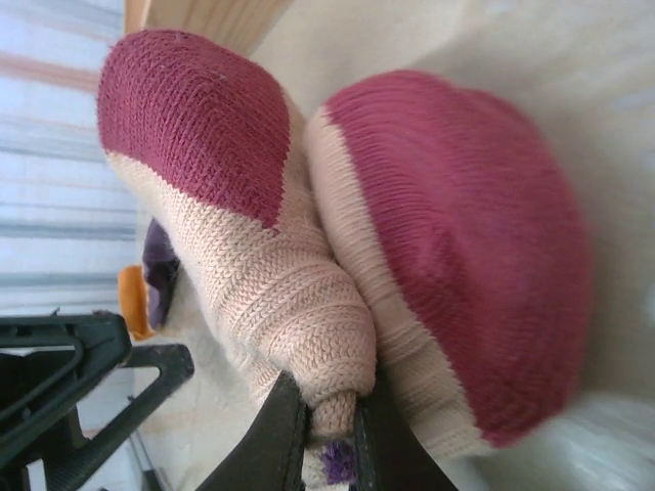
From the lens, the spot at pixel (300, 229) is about 87 mm away.
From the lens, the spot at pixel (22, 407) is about 117 mm away.
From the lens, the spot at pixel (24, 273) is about 542 mm away.
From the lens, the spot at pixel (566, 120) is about 70 mm away.
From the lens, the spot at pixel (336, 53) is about 134 mm away.
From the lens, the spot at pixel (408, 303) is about 80 mm away.
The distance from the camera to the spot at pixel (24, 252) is 543 mm.
